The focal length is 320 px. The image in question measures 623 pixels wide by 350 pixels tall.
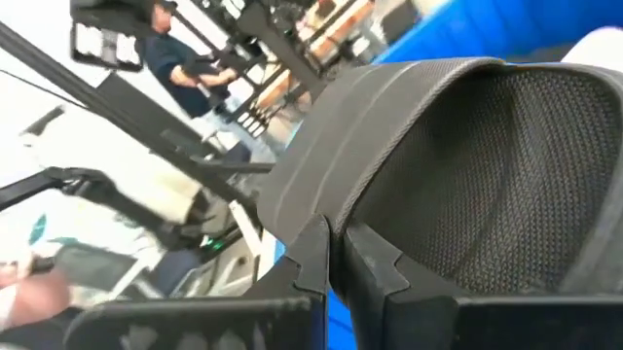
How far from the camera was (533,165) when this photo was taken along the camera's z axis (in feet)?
0.39

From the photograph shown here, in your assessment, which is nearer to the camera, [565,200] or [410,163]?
[565,200]

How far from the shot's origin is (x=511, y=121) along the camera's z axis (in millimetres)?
126

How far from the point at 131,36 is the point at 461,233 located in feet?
0.97

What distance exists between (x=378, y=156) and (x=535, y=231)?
68mm

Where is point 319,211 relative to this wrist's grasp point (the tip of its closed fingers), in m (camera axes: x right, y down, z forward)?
(-0.007, -0.005, 0.000)

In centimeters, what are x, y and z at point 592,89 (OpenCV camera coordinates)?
(9.9, -2.9, 11.0)

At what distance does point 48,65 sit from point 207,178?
376 millimetres

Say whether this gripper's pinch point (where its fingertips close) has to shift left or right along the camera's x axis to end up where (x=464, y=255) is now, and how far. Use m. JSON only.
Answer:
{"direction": "right", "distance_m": 0.052}

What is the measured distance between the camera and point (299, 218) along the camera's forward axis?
0.399 ft

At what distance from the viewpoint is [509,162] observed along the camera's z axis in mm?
125

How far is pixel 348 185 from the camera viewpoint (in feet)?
0.34

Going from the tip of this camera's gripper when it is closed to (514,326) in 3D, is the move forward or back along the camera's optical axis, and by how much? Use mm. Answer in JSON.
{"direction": "back", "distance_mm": 74}

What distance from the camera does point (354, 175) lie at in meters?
0.10

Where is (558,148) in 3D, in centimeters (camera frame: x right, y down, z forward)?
(9.1, -0.9, 11.5)

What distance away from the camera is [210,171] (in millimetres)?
787

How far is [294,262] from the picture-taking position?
0.07m

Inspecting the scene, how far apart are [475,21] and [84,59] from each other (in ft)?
1.48

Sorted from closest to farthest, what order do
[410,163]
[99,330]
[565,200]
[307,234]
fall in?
[99,330], [307,234], [565,200], [410,163]

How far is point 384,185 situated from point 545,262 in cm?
6.8

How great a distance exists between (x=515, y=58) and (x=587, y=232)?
16.91 inches

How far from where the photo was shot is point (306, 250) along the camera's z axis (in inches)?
3.00

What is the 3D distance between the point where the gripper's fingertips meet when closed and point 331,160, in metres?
0.03

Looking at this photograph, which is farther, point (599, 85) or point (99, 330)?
point (599, 85)

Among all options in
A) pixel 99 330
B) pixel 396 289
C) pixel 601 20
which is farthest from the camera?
pixel 601 20

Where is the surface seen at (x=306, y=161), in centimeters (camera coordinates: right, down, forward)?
(-0.1, -0.5, 13.8)

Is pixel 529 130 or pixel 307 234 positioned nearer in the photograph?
pixel 307 234
